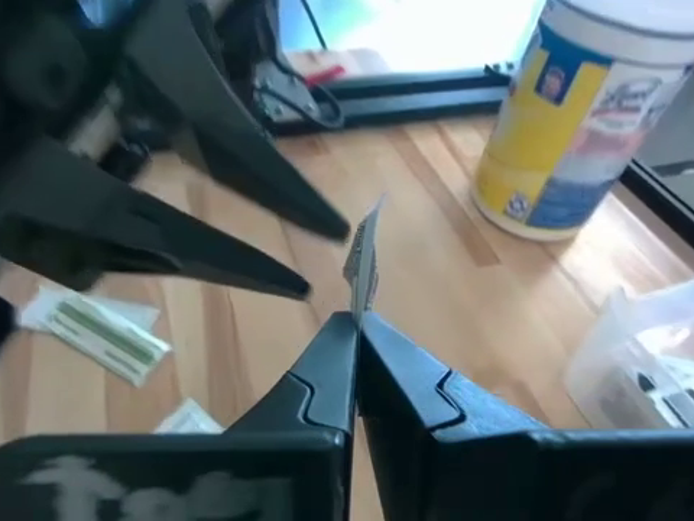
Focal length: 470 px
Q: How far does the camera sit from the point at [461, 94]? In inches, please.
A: 21.4 in
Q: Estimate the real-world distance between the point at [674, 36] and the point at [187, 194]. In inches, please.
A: 14.1 in
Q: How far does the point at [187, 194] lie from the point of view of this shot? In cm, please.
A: 40.1 cm
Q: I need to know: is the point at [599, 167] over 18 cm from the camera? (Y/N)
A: Y
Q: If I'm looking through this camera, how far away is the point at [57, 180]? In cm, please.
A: 10.7 cm
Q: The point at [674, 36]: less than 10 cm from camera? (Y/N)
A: N
